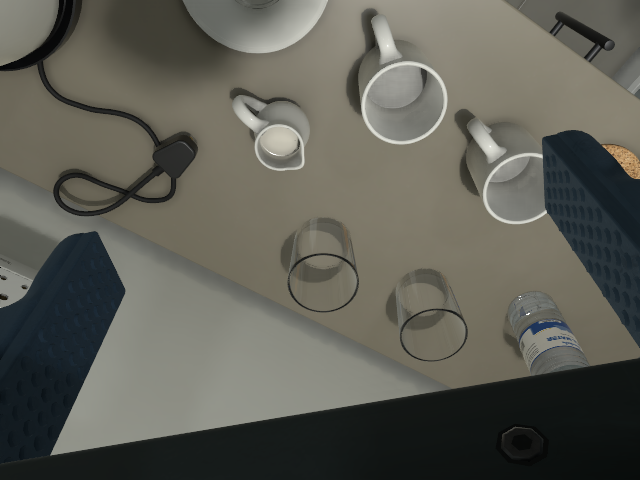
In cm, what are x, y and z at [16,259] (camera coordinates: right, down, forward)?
(-31.8, 2.0, 63.2)

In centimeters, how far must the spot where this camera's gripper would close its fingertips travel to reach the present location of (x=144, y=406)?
48.9

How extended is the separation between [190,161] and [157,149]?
3.7 centimetres

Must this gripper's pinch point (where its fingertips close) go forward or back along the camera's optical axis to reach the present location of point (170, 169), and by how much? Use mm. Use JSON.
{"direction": "forward", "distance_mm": 506}

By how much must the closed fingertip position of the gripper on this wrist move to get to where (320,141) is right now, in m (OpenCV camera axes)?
(0.001, -0.106, 0.529)

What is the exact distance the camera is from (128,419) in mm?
560

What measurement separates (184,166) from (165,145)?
3.0 cm

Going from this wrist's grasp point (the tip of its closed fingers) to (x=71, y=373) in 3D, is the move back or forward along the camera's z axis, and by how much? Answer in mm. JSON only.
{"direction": "back", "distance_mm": 24}

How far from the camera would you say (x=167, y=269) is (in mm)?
758

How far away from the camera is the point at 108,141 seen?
0.681 metres

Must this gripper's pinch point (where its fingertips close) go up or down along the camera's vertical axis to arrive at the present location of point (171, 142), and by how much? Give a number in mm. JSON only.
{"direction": "up", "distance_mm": 99}

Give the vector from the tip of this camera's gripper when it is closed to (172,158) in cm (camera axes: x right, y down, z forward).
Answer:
(-15.9, -8.3, 49.9)

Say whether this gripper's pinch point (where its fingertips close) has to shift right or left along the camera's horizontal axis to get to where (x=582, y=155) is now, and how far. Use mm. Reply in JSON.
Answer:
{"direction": "right", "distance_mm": 56}

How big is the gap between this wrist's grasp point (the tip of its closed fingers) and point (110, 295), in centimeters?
5.6

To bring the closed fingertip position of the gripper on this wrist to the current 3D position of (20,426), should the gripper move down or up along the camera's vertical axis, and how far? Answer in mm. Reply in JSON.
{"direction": "down", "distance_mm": 39}

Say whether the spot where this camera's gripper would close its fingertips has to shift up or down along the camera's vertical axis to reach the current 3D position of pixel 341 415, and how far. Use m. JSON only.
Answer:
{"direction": "down", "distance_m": 0.024}

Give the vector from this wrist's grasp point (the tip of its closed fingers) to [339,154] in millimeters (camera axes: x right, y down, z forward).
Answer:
(23, -92, 537)

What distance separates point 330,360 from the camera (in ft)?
2.632

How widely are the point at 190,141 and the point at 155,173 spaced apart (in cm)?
5.5

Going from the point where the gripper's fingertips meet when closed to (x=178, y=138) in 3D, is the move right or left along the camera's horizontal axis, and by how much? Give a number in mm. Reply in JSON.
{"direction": "left", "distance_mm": 151}
